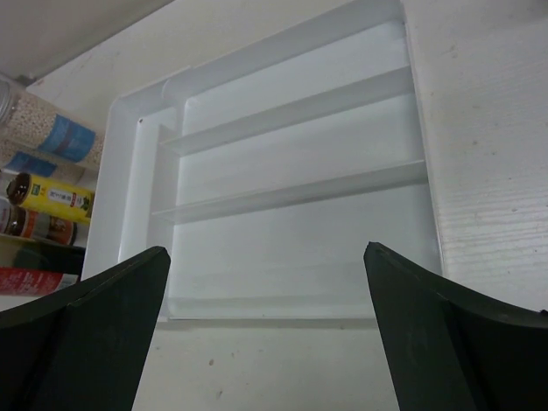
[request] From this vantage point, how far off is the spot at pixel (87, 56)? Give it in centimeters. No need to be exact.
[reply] 60 centimeters
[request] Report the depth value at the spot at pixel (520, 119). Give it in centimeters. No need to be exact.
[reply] 24 centimeters
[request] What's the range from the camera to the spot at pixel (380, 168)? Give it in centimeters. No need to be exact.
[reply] 25 centimeters
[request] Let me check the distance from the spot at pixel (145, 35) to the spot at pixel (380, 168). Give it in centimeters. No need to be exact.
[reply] 45 centimeters
